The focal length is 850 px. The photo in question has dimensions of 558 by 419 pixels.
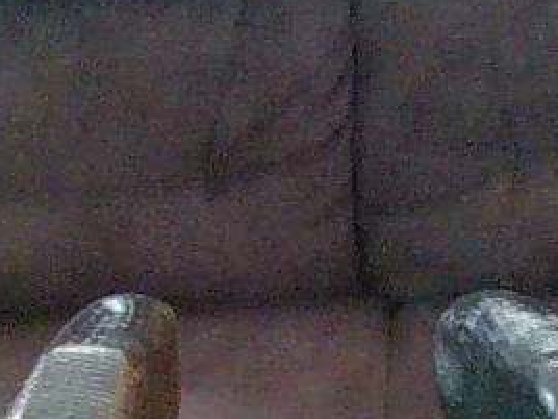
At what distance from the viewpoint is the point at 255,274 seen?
79.0 centimetres

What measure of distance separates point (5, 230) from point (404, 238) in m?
0.384

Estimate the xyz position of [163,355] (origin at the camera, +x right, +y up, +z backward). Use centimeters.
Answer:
(-1.2, -1.5, -8.8)

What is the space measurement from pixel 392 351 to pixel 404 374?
0.134 feet

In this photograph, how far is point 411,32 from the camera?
733mm

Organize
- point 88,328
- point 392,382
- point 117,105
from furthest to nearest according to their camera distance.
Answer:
point 117,105 > point 392,382 > point 88,328

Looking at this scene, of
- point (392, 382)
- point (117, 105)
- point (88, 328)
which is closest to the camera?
point (88, 328)

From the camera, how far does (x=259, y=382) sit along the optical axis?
681 mm

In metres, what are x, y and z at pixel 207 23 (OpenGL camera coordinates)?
(-0.064, 0.162, -0.758)

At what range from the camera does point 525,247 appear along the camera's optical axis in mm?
735

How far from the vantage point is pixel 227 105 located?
76.6 centimetres

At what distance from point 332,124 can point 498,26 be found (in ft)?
0.527

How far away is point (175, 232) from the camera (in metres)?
0.791

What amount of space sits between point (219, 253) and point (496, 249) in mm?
249

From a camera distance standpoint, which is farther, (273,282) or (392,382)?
(273,282)

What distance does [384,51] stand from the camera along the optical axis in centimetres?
74.2

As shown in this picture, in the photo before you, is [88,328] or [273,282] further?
[273,282]

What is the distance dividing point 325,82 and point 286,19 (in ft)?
0.209

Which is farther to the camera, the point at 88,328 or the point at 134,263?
the point at 134,263

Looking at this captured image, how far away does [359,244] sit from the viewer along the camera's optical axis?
0.788m

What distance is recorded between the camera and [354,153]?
770mm

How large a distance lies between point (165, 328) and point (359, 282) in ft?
2.324

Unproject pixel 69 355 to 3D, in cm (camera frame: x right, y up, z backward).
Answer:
(-1.9, -1.3, -7.5)
